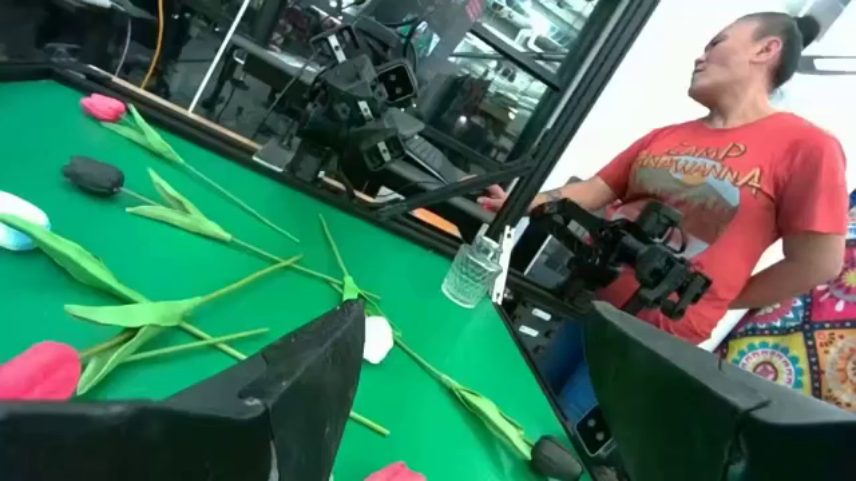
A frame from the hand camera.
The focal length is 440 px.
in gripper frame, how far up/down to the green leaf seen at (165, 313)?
down: 3.6 in

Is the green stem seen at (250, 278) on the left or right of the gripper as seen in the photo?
left

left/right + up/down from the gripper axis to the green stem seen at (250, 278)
left: 7.5 in, then down: 4.8 in

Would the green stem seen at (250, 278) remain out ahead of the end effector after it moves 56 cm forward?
no

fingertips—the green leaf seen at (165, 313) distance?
10.8 in

